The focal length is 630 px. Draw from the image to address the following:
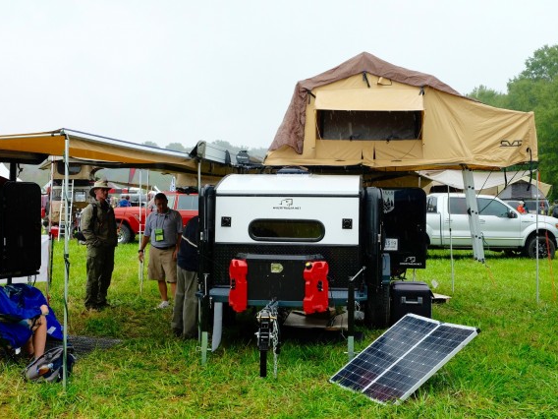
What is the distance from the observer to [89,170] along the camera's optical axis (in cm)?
948

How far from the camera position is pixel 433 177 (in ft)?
48.4

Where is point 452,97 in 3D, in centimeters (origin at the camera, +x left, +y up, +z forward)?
(-232, 149, 844)

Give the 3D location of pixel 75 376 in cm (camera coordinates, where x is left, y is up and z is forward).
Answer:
(179, -146, 560)

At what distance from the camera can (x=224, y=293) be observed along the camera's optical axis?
244 inches

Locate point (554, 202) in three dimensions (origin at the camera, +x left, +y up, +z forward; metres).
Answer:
(-13.29, 0.36, 30.26)

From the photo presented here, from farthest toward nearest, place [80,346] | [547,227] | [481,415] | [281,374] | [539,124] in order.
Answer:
[539,124] > [547,227] > [80,346] > [281,374] > [481,415]

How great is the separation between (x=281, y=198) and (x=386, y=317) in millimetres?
2341

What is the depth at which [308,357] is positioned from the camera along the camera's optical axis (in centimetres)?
628

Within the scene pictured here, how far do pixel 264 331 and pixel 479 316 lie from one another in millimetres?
4148

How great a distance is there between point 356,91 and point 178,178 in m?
4.76

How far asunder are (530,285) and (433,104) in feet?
15.0

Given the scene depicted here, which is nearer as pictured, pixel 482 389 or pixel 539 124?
pixel 482 389

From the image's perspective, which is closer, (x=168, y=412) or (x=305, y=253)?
(x=168, y=412)

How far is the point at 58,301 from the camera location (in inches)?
374

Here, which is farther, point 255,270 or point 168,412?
point 255,270

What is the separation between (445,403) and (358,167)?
4.15 metres

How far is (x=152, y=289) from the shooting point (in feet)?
35.6

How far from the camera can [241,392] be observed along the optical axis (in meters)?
5.32

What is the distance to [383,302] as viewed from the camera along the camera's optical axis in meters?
7.61

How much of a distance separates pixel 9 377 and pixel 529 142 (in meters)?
6.67

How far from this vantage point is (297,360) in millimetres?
6123

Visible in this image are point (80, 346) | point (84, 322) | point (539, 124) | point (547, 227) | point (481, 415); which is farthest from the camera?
point (539, 124)
